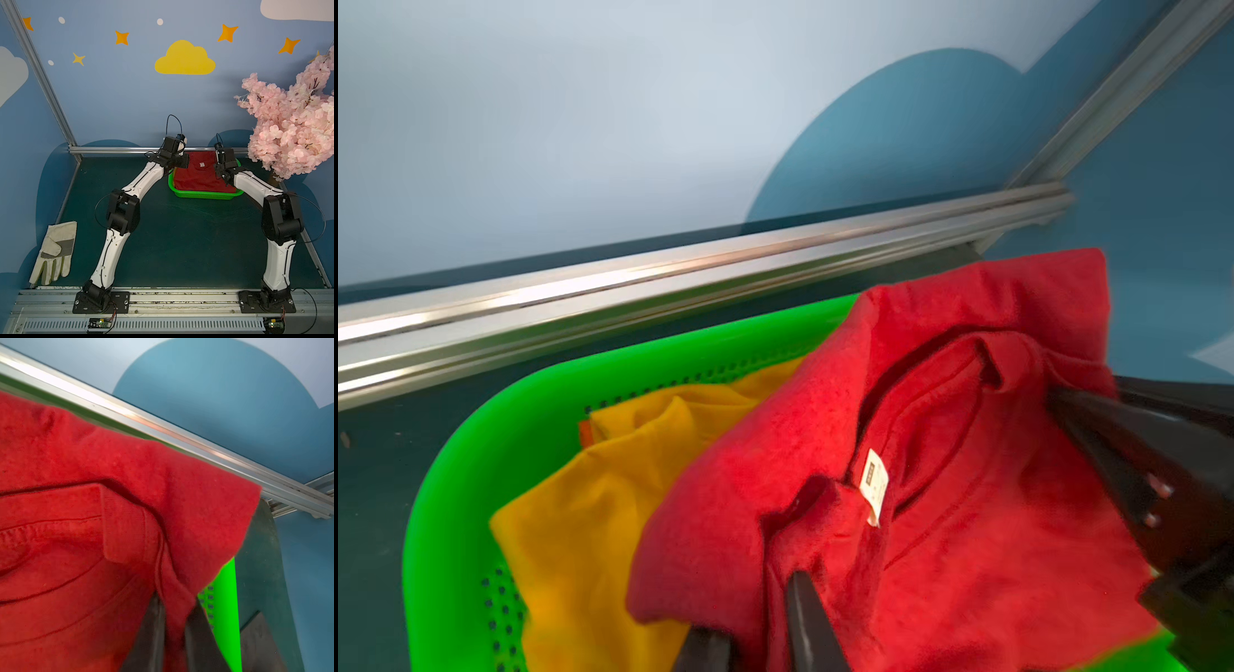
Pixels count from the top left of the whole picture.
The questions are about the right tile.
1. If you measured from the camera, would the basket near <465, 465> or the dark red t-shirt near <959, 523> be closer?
basket
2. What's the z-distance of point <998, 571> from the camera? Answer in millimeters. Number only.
188
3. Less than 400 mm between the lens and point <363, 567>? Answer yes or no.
Yes.
